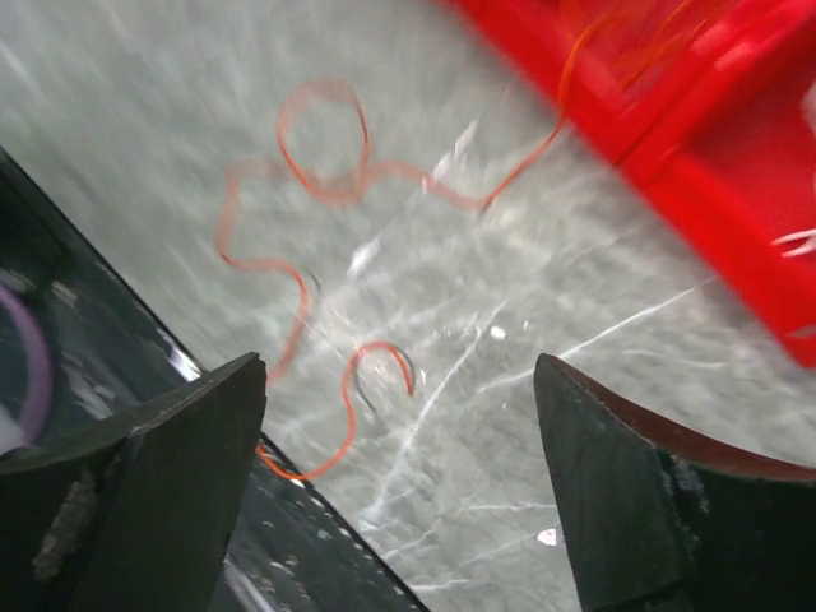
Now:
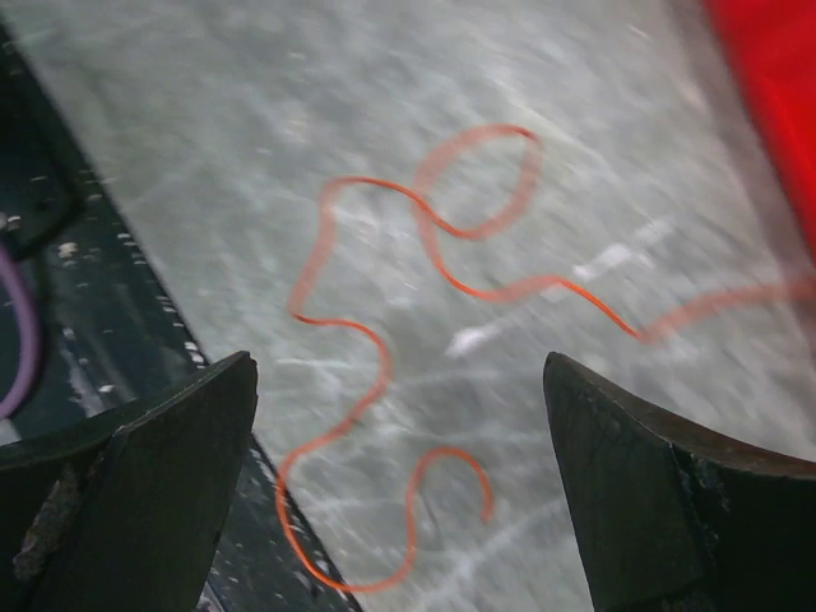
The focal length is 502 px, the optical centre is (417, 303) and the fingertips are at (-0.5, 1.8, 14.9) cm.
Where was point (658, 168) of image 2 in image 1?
[452, 97]
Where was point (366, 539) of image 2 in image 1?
[325, 445]
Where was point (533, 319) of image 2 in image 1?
[403, 224]
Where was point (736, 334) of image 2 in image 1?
[543, 187]
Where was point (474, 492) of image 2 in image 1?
[397, 374]
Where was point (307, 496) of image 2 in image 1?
[274, 425]
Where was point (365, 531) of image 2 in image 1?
[323, 438]
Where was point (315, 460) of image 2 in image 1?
[273, 393]
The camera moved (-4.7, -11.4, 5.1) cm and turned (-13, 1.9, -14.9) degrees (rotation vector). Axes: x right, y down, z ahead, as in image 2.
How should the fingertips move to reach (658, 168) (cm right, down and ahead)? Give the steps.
Match in image 1: (452, 97)
Lens distortion: small
Corrected for the turn = (452, 97) rotated by (13, -1.9, 14.9) degrees = (513, -33)
Shift in y = -33 − 168 = -201 px
Pixels from centre = -33 − 303 = -336 px
Depth = (focal length × move down − pixels from centre × move ahead) ÷ shift = (502 × (-11.4) − (-336) × 5.1) ÷ (-201) = (-5722.8 − (-1713.6)) ÷ (-201) = -4009.2 ÷ (-201) = 19.9 cm
Right of the camera = (x − centre x) × depth ÷ focal length = (658 − 417) × 19.9 ÷ 502 = 9.6 cm
Down from the camera = (y − centre y) × depth ÷ focal length = (168 − 303) × 19.9 ÷ 502 = -5.4 cm
From the fingertips = (right, down, depth) − fingertips = (9.6, -5.4, 19.9) − (-0.5, 1.8, 14.9) = (10.1, -7.2, 5.0) cm
If I closed now, would that point be between the fingertips? no
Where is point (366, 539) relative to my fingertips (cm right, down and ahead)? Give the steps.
Match in image 1: (325, 445)
Lens distortion: small
Corrected for the turn = (325, 445) rotated by (13, -1.9, 14.9) degrees = (293, 300)
Shift in y = 300 − 539 = -239 px
Pixels from centre = 300 − 303 = -3 px
Depth = (focal length × move down − pixels from centre × move ahead) ÷ shift = (502 × (-11.4) − (-3) × 5.1) ÷ (-239) = (-5722.8 − (-15.3)) ÷ (-239) = -5707.5 ÷ (-239) = 23.9 cm
Right of the camera = (x − centre x) × depth ÷ focal length = (366 − 417) × 23.9 ÷ 502 = -2.4 cm
Down from the camera = (y − centre y) × depth ÷ focal length = (539 − 303) × 23.9 ÷ 502 = 11.2 cm
From the fingertips = (right, down, depth) − fingertips = (-2.4, 11.2, 23.9) − (-0.5, 1.8, 14.9) = (-1.9, 9.4, 9.0) cm
If I closed now, would that point be between the fingertips? no
